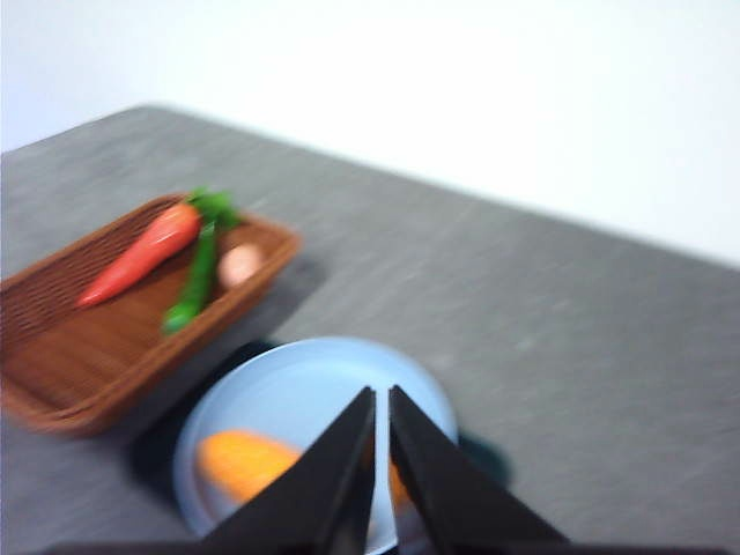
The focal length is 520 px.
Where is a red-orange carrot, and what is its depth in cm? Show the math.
Location: (176, 226)
Endpoints: (77, 304), (197, 211)
Apparent size = sqrt((197 - 77)^2 + (304 - 211)^2) = 152 px
Physical size ≈ 15.3 cm
Depth = focal length * physical size / apparent size = 520 * 15.3 / 152 = 52.3 cm
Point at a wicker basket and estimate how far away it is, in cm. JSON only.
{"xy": [78, 367], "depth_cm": 46.5}
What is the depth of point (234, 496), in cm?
36.5
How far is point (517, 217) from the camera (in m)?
0.753
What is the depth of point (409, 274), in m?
0.628
